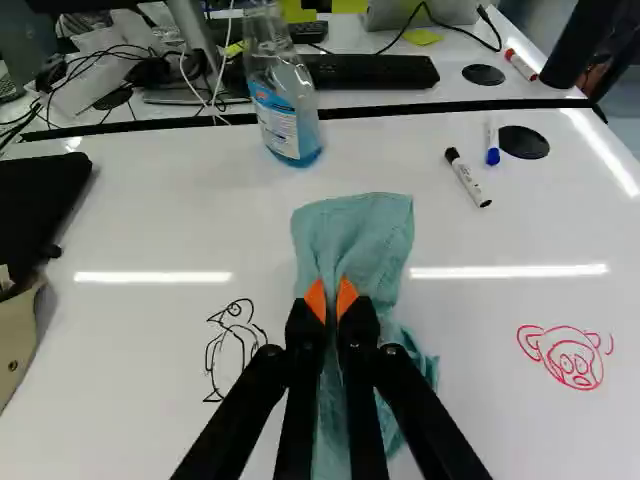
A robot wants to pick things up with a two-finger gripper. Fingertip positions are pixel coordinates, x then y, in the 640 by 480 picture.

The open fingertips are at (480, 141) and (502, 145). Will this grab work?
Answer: Yes

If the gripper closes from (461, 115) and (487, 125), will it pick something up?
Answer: No

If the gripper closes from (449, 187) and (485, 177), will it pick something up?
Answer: Yes

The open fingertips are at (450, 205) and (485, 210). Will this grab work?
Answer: No

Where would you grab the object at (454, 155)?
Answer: [[455, 191], [471, 163]]

